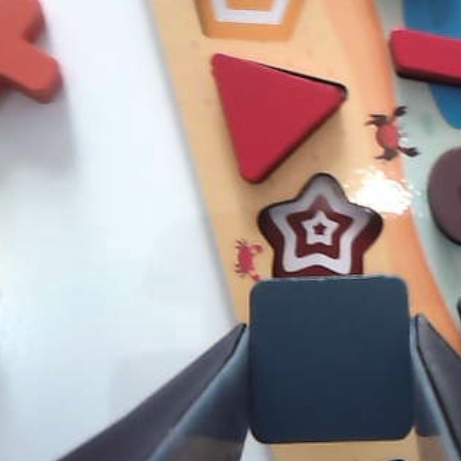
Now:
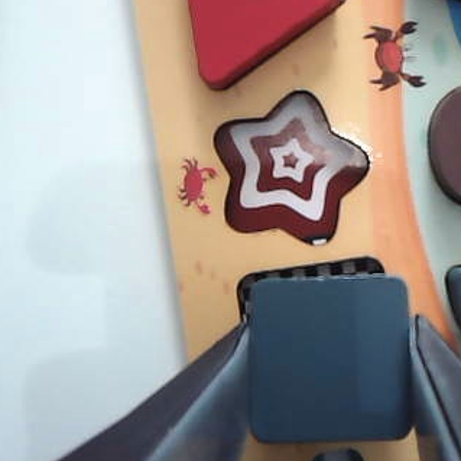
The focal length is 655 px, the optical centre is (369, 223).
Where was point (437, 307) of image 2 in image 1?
[454, 332]
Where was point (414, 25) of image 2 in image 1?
[404, 108]
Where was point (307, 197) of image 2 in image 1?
[336, 256]
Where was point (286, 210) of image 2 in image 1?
[321, 269]
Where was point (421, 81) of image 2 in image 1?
[415, 151]
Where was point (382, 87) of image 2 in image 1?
[384, 161]
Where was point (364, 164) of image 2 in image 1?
[379, 223]
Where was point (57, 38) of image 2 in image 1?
[130, 161]
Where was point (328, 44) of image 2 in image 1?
[338, 133]
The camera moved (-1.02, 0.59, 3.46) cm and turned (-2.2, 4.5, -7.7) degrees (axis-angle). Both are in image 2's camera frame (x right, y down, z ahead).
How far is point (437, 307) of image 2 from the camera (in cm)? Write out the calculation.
In image 1: (454, 332)
Lens distortion: small
Corrected for the turn = (454, 332) rotated by (2.2, -4.5, 7.7) degrees = (388, 313)
Shift in x = 388 - 437 = -49 px
Pixels from centre = 388 - 369 = 19 px
Depth = (focal length · move right - pixels from centre · move ahead) / shift = (655 · (-1.02) - 19 · 3.46) / (-49) = (-668.1 - 65.74) / (-49) = -733.84 / (-49) = 15.0 cm
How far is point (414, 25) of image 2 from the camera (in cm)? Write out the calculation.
In image 1: (404, 108)
Lens distortion: small
Corrected for the turn = (404, 108) rotated by (2.2, -4.5, 7.7) degrees = (370, 85)
Shift in y = 85 - 25 = 60 px
Pixels from centre = 85 - 223 = -138 px
Depth = (focal length · move down - pixels from centre · move ahead) / shift = (655 · 0.59 - (-138) · 3.46) / 60 = (386.45 - (-477.48)) / 60 = 863.93 / 60 = 14.4 cm
